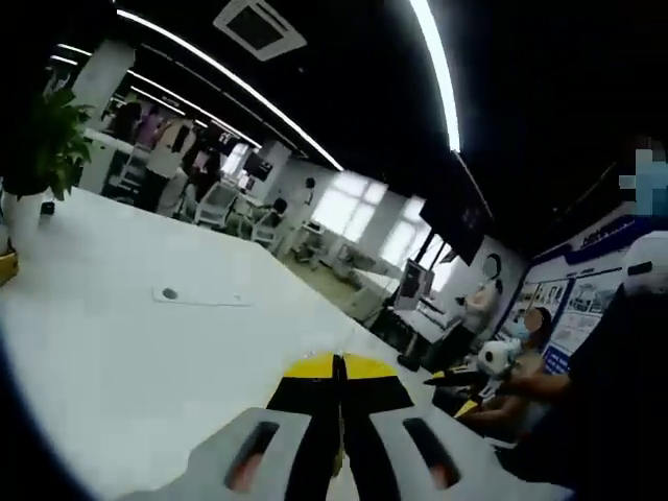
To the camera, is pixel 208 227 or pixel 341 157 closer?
pixel 208 227

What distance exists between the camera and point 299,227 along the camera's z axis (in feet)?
13.187

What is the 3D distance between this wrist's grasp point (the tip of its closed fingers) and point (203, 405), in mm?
276

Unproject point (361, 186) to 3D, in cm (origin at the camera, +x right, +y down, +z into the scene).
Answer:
(62.6, -170.0, 561.5)

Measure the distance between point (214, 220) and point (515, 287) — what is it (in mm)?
5445

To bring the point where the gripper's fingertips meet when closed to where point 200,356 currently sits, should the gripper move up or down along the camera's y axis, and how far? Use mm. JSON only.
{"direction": "down", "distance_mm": 138}

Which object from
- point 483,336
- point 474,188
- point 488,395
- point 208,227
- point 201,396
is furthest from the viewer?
point 483,336

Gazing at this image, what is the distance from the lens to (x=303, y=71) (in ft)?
6.747

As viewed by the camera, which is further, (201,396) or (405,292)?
(405,292)

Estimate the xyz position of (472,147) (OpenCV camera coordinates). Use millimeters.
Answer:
(1827, -1405, 2360)

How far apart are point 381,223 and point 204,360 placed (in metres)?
5.143

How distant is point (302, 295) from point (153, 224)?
2.202 ft

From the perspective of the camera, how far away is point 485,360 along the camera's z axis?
1.039ft

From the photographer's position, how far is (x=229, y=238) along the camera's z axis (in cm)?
103.8

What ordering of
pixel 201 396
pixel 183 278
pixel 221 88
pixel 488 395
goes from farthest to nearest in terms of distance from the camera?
pixel 221 88, pixel 183 278, pixel 488 395, pixel 201 396

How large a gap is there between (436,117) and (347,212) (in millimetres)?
3526

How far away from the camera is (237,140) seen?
284.0 cm

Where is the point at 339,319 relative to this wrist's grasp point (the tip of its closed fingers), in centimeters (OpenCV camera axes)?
(1.0, 21.6, 70.9)

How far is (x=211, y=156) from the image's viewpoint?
2.349 meters

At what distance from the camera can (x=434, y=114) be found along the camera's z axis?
7.536 ft

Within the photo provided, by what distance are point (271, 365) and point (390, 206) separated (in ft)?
17.071

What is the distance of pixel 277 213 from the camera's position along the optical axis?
288.8cm

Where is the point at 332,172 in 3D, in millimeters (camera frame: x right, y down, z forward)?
(-150, -2216, 5991)

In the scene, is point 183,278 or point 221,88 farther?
point 221,88

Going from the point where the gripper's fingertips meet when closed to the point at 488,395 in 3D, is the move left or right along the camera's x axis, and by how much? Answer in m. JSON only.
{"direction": "right", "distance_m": 0.280}

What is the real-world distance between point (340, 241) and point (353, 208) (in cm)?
95.9

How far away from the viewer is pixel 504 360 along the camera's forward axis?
0.283m
